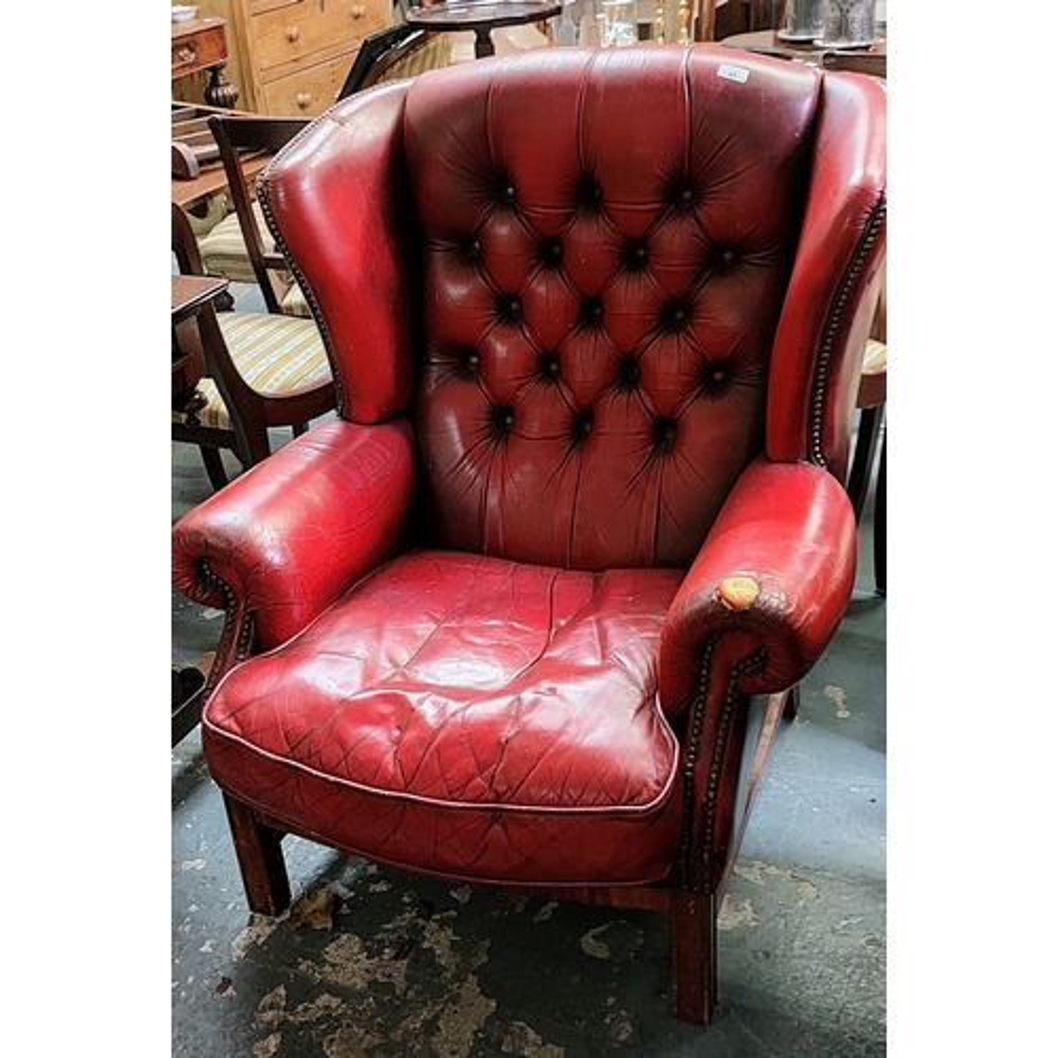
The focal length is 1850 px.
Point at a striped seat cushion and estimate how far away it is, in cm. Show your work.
Pixel: (265, 360)
Endpoints: (174, 413), (318, 331)
Apparent size = √((318 − 174)² + (413 − 331)²) = 166 px
Actual size ≈ 29.2 cm
Depth = focal length × actual size ÷ apparent size = 1850 × 29.2 ÷ 166 = 325.4 cm
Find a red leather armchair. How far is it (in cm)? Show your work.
Pixel: (546, 479)
Endpoints: (436, 868), (673, 47)
Apparent size = √((673 − 436)² + (868 − 47)²) = 855 px
Actual size ≈ 114.6 cm
Depth = focal length × actual size ÷ apparent size = 1850 × 114.6 ÷ 855 = 248.0 cm
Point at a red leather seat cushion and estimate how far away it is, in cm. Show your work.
Pixel: (466, 724)
Endpoints: (204, 720), (669, 728)
Apparent size = √((669 − 204)² + (728 − 720)²) = 465 px
Actual size ≈ 56.8 cm
Depth = focal length × actual size ÷ apparent size = 1850 × 56.8 ÷ 465 = 226.0 cm
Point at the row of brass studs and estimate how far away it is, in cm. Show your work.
Pixel: (834, 329)
Endpoints: (813, 462), (883, 193)
Apparent size = √((883 − 813)² + (462 − 193)²) = 278 px
Actual size ≈ 34.1 cm
Depth = focal length × actual size ÷ apparent size = 1850 × 34.1 ÷ 278 = 226.9 cm
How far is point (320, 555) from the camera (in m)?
2.47
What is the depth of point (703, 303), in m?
2.55
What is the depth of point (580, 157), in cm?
254.1
